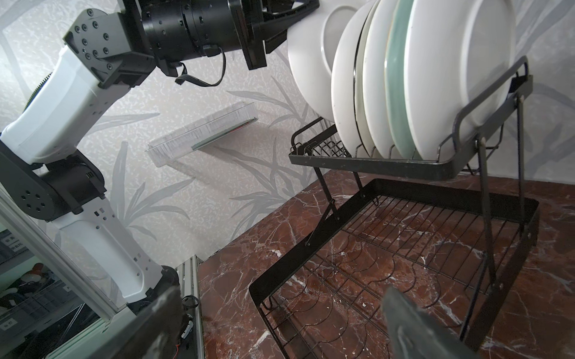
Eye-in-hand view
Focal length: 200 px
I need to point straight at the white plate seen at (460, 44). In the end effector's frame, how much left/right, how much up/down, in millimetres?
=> right by 144 mm, up by 107 mm
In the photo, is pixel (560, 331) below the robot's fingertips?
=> yes
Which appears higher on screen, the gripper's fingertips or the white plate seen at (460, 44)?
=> the white plate seen at (460, 44)
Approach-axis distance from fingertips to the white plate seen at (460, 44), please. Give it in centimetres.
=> 13.1 cm
